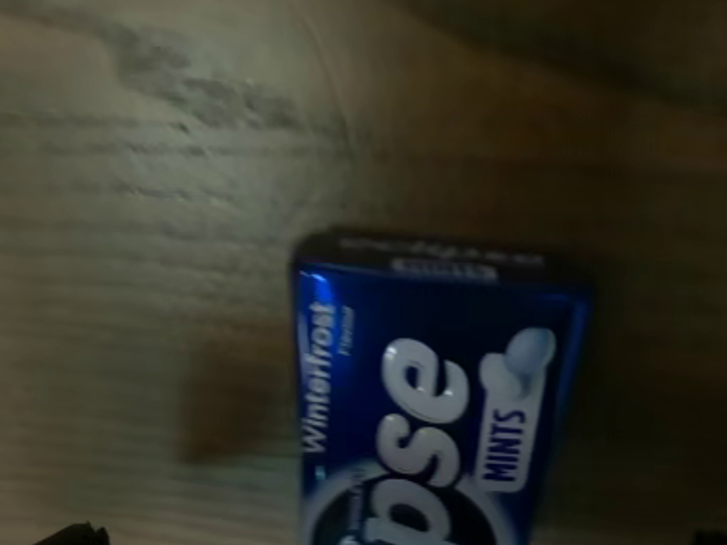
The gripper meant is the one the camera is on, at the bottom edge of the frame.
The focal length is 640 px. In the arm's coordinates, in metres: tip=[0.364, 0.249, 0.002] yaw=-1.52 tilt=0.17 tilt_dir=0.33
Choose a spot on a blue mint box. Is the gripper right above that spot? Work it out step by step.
Blue mint box: pixel (437, 466)
Where the gripper would land: (406, 532)
Offset right in the image ≈ 0.004 m
Offset up in the image ≈ 0.019 m
Image right, in the arm's axes = (cos(yaw), sin(yaw)) = (cos(-1.52), sin(-1.52)) = (0.051, -0.999)
Image up, in the arm's axes = (-sin(yaw), cos(yaw)) = (0.999, 0.051)
Move = offset right · image right + offset up · image up = 0.004 · (0.051, -0.999) + 0.019 · (0.999, 0.051) = (0.019, -0.003) m
Target = tip + move = (0.364, 0.249) + (0.019, -0.003) = (0.383, 0.246) m
Length of the move = √(0.019² + (-0.003)²) = 0.019 m
Lined up (within 0.02 m)? 0.019 < 0.02, so yes
